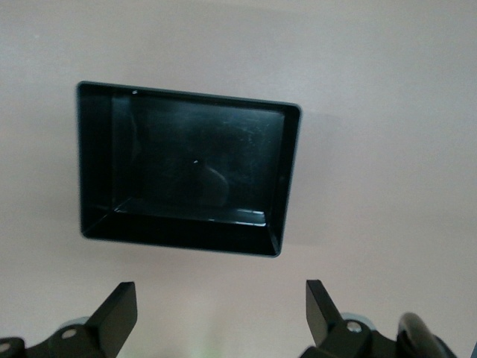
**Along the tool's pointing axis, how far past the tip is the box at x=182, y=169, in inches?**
14.6 in

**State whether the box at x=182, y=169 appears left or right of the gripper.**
Left

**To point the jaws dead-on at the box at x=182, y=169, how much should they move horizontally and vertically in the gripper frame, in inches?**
Left: 3.6 in; up: 1.4 in

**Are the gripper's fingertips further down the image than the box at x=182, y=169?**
Yes

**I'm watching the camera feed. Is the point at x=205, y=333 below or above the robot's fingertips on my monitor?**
Below

